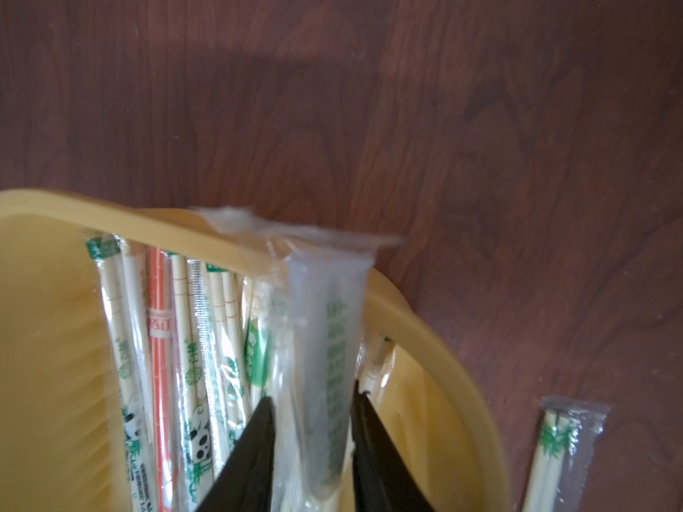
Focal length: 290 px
> How much lateral travel brings the tool tip in line with the storage box at (x=7, y=207)? Reply in plain English.
Best guess: 80 millimetres to the left.
> how far is the paired disposable chopsticks at (x=159, y=336) off the gripper centerline, left or right? Reply in plain English.
Just about 68 millimetres to the left.
> How much more forward travel do the fingers need to be level with the paired disposable chopsticks at (x=159, y=336)? Reply in plain English.
30 millimetres or so.
> In the direction the gripper is pointing, how far off is the storage box at (x=7, y=207)? Reply in plain English.
It's 7 millimetres.
> Using the camera on the wrist, should the hand be nudged up or down to point right at the storage box at (x=7, y=207)? Reply in plain English.
Move the hand up.
